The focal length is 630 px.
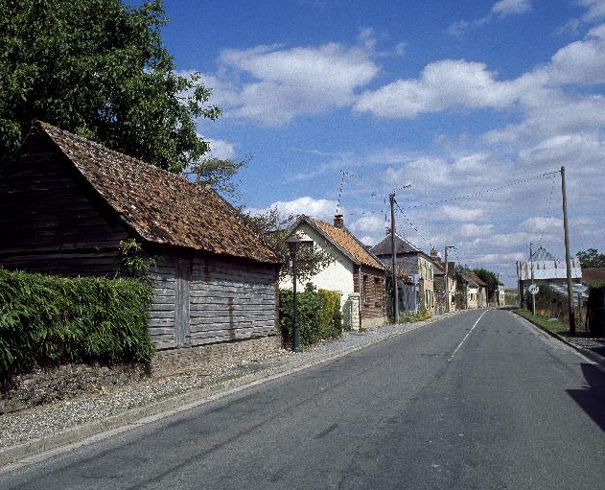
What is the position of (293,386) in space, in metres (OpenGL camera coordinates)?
(-0.18, -2.94, -13.02)

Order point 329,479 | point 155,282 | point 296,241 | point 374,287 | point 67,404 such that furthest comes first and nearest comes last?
point 374,287 → point 296,241 → point 155,282 → point 67,404 → point 329,479

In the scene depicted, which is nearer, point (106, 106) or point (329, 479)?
point (329, 479)

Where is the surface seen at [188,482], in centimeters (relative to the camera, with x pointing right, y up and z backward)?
(-109, -226, -594)

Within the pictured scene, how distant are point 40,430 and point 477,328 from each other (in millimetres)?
31617

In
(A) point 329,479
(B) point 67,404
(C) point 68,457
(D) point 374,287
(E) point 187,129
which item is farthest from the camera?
(D) point 374,287

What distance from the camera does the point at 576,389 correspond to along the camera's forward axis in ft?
38.8

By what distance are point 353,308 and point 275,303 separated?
1643cm

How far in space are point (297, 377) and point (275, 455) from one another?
8020 mm

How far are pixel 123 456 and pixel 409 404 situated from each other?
486cm

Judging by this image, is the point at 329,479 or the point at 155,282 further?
the point at 155,282

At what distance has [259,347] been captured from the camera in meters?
21.3

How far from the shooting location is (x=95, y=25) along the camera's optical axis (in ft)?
79.2

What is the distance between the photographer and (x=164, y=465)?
666 centimetres

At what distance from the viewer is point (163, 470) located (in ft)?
21.2

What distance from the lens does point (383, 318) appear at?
4602 centimetres

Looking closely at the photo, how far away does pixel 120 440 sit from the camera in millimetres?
8140

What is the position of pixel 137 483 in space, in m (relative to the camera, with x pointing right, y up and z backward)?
(-1.58, -2.29, -5.96)

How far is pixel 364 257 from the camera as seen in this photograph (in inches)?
1788

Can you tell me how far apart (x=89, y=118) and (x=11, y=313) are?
50.0ft

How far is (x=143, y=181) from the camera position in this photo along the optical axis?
1844 centimetres

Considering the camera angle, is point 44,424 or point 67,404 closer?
point 44,424

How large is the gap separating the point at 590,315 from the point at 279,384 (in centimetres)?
1914
